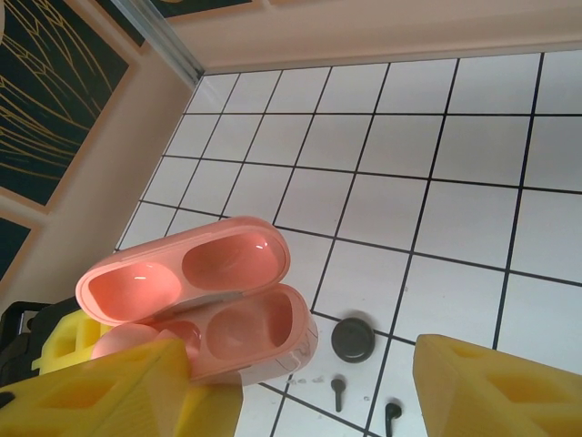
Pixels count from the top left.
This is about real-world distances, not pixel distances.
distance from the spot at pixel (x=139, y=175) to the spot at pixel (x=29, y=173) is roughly 19.7 cm
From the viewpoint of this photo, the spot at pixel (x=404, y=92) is 52.5 cm away.
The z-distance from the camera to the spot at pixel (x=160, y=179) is 67.9 cm.
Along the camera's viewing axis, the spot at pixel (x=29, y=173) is 57.6 cm out.
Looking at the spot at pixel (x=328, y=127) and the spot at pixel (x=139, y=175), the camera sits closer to the spot at pixel (x=328, y=127).
